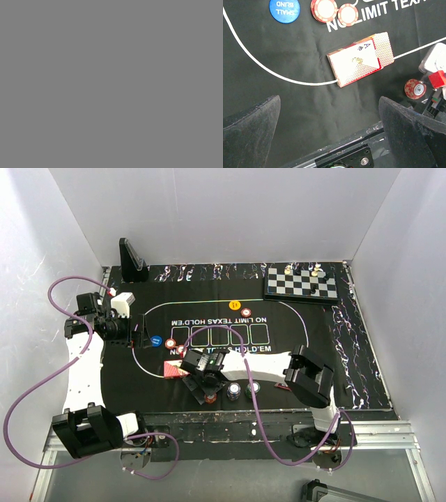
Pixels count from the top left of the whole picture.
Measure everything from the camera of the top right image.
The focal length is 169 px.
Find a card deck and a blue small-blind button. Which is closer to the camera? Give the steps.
Card deck: pixel (360, 59), depth ≈ 31.7 cm
Blue small-blind button: pixel (283, 7), depth ≈ 27.8 cm
Depths: 27.8 < 31.7
Closer: blue small-blind button
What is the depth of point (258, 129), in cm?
10.7
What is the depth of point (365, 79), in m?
0.35
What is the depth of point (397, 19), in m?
0.34
